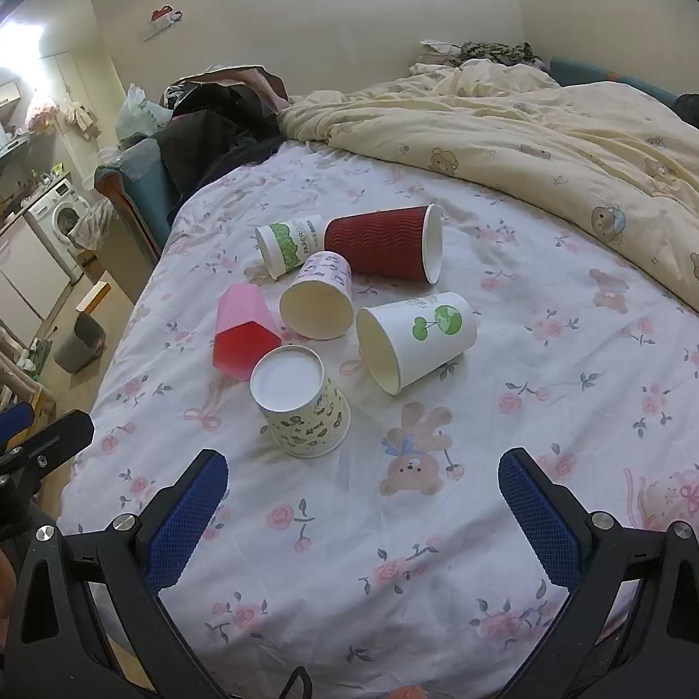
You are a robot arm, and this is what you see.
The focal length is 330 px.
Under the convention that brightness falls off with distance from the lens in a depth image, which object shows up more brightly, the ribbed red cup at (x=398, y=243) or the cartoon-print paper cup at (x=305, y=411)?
the cartoon-print paper cup

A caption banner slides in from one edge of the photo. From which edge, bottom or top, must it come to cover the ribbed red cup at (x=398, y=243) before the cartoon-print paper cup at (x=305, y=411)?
top

